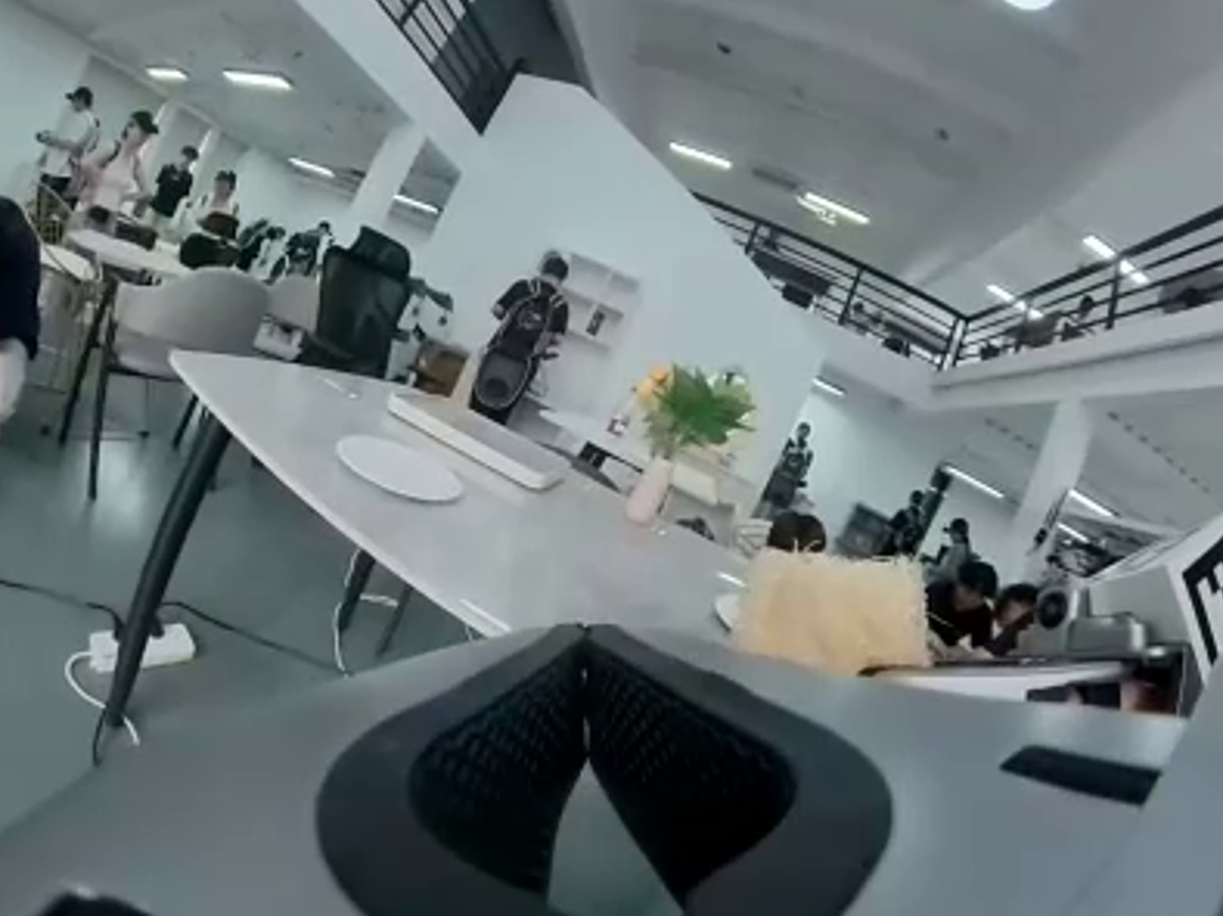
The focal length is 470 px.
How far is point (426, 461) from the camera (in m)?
0.582
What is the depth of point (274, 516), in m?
1.484
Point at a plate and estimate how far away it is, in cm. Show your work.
Location: (405, 473)
Opposite edges: (337, 444), (461, 493)
Span in the image = sqrt((461 - 337)**2 + (493 - 444)**2) = 133 px
True span ~ 15.3 cm
Depth = focal length * true span / span in the image = 470 * 15.3 / 133 = 54.1 cm
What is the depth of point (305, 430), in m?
0.507
